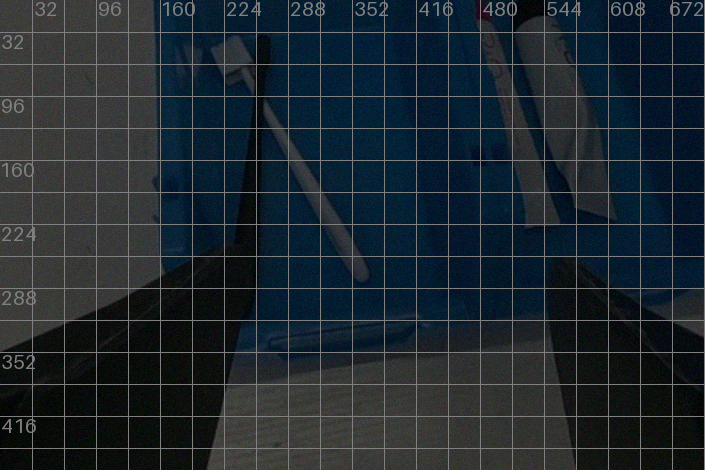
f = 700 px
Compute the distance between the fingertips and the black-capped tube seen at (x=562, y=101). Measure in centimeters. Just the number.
31.2
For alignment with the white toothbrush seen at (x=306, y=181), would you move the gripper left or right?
left
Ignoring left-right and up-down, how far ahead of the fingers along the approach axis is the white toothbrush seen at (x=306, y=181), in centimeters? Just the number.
18.2
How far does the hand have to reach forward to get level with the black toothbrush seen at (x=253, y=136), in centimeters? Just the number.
20.6
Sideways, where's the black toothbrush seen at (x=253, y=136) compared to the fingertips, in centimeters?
left 9.7
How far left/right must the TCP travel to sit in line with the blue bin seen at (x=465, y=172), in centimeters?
right 2.6
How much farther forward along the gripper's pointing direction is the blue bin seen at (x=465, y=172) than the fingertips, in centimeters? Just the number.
13.3
